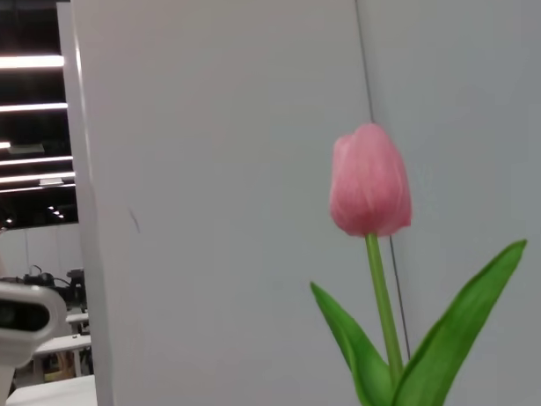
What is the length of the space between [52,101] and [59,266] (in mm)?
1859

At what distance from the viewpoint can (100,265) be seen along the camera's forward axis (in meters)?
0.640

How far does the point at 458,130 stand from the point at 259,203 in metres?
0.303

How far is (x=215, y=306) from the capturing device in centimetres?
67.8

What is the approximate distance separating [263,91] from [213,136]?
0.308 feet

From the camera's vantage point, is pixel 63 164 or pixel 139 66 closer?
pixel 139 66

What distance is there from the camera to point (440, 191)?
0.764 metres

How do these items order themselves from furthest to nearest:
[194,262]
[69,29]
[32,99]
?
[32,99] → [69,29] → [194,262]

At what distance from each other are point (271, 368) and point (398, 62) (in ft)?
1.473

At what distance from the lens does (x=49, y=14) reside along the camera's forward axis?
4.251m

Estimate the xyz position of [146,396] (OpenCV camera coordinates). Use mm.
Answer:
(-145, 226, 639)

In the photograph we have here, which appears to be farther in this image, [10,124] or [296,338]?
[10,124]

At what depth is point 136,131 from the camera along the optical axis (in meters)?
0.666

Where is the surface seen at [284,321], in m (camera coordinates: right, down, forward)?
(0.018, 0.152, 0.706)

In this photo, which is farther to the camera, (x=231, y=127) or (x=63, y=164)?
(x=63, y=164)

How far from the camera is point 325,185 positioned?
2.431 feet

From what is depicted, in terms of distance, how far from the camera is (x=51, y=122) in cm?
611.6

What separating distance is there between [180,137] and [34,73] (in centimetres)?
527.8

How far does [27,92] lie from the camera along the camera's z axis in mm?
5694

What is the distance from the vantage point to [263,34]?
28.67 inches

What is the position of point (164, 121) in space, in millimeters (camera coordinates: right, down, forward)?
(-133, -101, 677)

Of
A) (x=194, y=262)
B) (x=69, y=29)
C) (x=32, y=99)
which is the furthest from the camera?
(x=32, y=99)

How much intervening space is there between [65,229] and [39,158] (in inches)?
35.88
